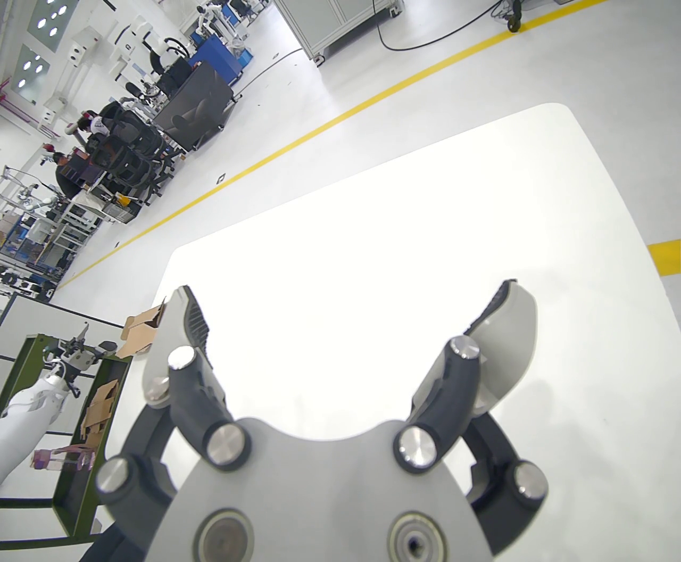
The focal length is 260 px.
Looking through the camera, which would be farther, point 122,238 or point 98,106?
point 98,106

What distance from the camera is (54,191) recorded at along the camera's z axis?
368.9cm

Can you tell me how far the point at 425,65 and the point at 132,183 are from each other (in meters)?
3.499

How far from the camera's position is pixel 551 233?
0.273 m

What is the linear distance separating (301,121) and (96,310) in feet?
10.321

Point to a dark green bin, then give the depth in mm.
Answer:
(80, 425), 938 mm

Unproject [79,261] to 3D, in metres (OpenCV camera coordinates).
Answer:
(-4.490, -0.120, 4.289)

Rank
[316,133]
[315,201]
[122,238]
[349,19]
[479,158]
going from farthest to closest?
[122,238] > [349,19] > [316,133] > [315,201] > [479,158]

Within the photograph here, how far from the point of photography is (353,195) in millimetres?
483

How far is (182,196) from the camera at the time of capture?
3015mm

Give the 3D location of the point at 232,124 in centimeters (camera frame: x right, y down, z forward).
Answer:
(-132.3, -194.2, 334.3)

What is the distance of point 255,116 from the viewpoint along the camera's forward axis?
3.007 m

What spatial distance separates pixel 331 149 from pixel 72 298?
4529mm

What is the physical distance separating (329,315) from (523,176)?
13.20 inches

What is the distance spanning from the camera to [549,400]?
0.217 m

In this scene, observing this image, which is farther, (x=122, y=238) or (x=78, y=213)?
(x=78, y=213)

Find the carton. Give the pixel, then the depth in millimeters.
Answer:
[142, 324], 683 millimeters

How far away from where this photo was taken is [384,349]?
1.072 feet

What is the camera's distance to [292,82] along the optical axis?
2.885 m
